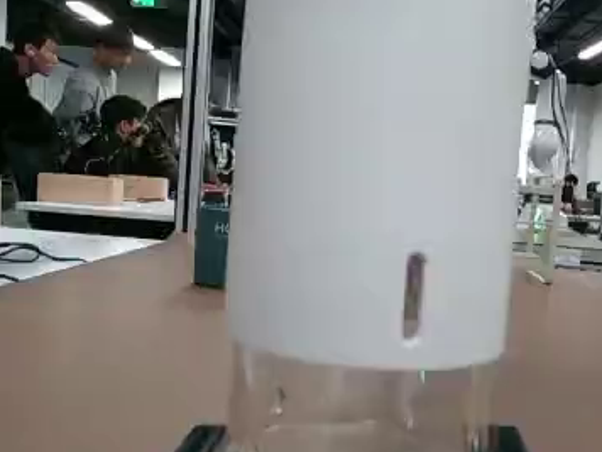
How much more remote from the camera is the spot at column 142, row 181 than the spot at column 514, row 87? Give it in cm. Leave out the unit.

253.5

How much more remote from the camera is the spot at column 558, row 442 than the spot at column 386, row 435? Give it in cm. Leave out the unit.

26.8

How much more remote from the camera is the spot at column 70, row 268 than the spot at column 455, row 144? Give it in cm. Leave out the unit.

82.0

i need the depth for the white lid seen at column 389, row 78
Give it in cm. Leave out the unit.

10.5

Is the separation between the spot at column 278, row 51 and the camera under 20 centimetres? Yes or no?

yes

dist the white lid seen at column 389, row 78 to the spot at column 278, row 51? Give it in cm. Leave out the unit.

2.0

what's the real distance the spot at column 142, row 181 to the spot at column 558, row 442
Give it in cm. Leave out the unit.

240.8

